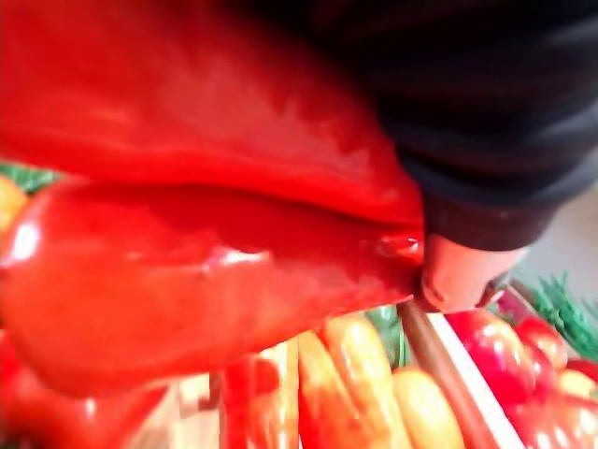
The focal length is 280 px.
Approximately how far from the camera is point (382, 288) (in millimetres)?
87

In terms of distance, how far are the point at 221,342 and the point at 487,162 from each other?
0.066 meters

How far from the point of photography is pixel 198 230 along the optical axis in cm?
6.1

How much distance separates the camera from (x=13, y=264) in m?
0.048

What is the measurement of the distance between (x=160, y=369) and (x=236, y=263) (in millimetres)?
27

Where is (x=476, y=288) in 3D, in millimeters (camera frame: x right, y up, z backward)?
(48, -16, -81)

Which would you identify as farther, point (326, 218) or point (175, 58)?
point (326, 218)

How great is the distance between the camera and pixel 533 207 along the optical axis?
5.6 centimetres

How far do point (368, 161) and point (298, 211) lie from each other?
0.022m

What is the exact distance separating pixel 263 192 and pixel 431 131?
3.7 centimetres

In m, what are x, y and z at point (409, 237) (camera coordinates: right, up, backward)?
(0.033, -0.001, -0.092)

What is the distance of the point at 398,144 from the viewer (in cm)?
6.2

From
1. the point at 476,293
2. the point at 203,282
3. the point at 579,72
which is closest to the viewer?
the point at 579,72

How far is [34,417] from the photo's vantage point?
101 mm

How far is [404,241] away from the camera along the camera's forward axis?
3.63 inches

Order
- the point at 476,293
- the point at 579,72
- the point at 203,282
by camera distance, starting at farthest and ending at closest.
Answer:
1. the point at 476,293
2. the point at 203,282
3. the point at 579,72

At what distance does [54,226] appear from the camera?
0.050m

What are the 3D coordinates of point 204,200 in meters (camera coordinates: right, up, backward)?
(-0.023, 0.007, -0.063)

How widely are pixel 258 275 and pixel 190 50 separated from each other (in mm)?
45

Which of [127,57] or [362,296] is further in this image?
[362,296]

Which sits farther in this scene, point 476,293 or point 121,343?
point 476,293

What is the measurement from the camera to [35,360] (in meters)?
0.051
